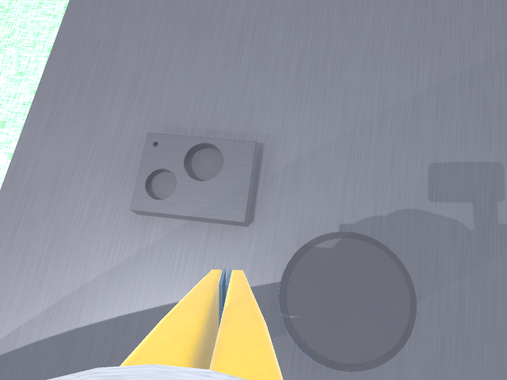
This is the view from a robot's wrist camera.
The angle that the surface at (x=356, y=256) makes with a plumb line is 90 deg.
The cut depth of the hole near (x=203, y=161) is 1.2 cm.
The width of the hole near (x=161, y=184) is 2.8 cm.
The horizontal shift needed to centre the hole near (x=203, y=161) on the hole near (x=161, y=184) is 4.0 cm.
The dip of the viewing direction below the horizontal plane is 72 deg.
